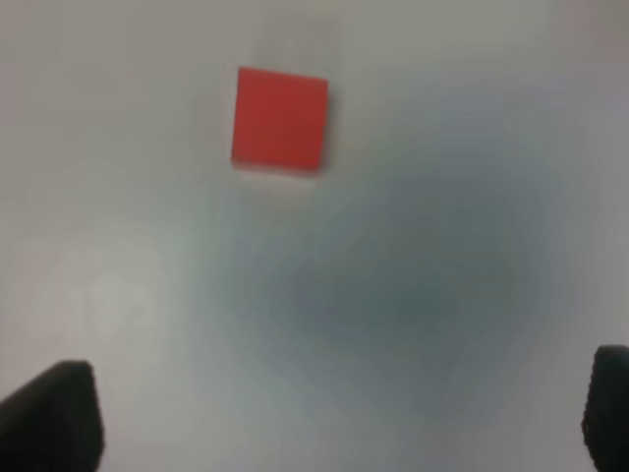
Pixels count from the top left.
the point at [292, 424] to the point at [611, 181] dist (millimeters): 215
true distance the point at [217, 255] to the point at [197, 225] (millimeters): 18
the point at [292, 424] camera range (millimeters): 306
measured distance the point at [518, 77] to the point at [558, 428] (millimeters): 189
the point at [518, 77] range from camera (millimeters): 319
